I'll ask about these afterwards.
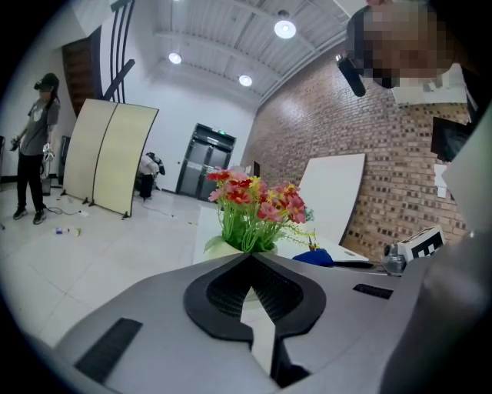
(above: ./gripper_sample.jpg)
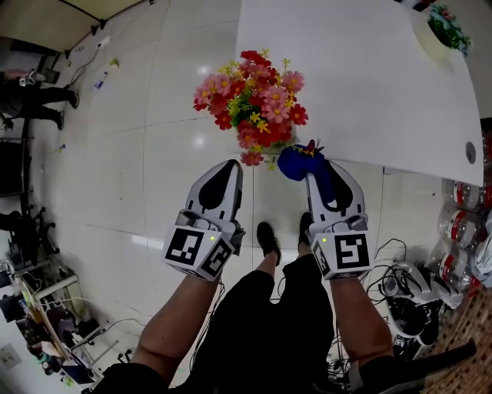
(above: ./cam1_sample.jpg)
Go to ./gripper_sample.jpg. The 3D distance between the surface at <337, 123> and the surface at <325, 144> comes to 0.41 m.
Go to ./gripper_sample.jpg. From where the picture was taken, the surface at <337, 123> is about 1.43 m away.
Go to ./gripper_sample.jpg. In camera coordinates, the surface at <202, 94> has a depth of 4.01 m.
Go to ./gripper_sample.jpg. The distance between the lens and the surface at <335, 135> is 1.45 m.
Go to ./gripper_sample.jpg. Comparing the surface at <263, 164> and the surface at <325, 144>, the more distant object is the surface at <263, 164>.
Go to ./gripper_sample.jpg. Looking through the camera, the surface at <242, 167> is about 4.92 m away.
